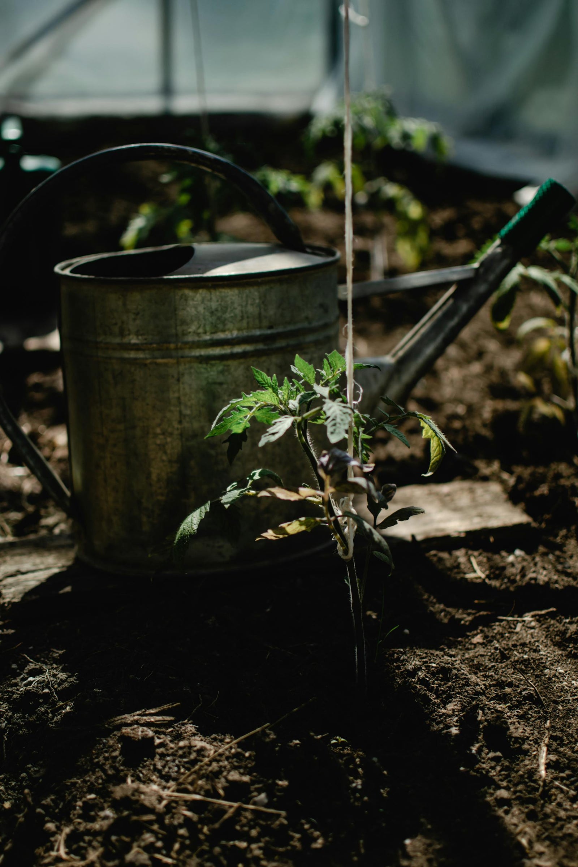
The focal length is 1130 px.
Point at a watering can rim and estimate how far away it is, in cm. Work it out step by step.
Position in the image: (199, 277)
Edge pixels: (54, 270), (340, 257)
Size in the image = sqrt((340 - 54)^2 + (270 - 257)^2) = 286 px
Actual size ≈ 21.8 cm
Depth = focal length * actual size / size in the image = 1130 * 21.8 / 286 = 86.1 cm
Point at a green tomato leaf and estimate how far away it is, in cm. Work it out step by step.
Position in the image: (506, 297)
Edge pixels: (496, 328), (518, 262)
Size in the image = sqrt((518 - 496)^2 + (328 - 262)^2) = 70 px
Actual size ≈ 5.9 cm
Depth = focal length * actual size / size in the image = 1130 * 5.9 / 70 = 95.2 cm
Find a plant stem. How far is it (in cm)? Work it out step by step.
Position in the image: (356, 625)
Edge pixels: (351, 559), (363, 691)
Size in the image = sqrt((363 - 351)^2 + (691 - 559)^2) = 133 px
Actual size ≈ 8.6 cm
Depth = focal length * actual size / size in the image = 1130 * 8.6 / 133 = 73.1 cm
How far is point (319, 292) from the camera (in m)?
0.852
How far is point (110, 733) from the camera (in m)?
0.735
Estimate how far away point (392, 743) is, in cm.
72.8
